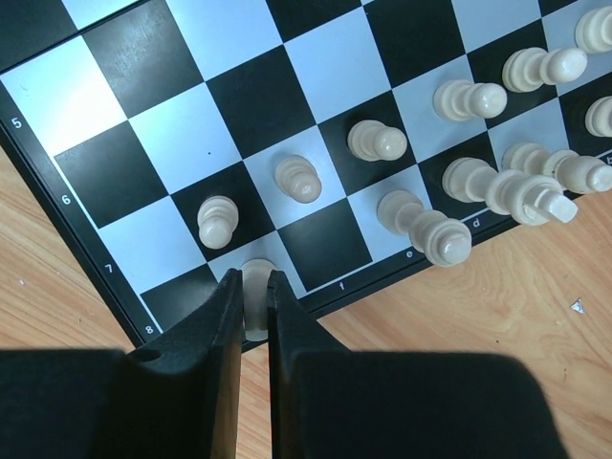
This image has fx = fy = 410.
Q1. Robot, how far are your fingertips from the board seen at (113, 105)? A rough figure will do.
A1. Around 8 centimetres, I'd say.

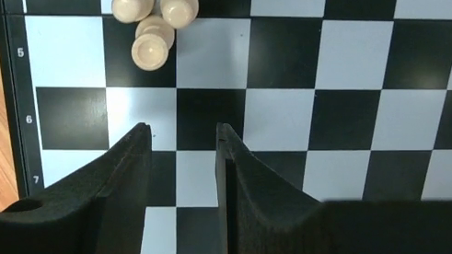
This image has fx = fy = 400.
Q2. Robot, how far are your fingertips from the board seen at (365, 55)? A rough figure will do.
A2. Around 9 centimetres, I'd say.

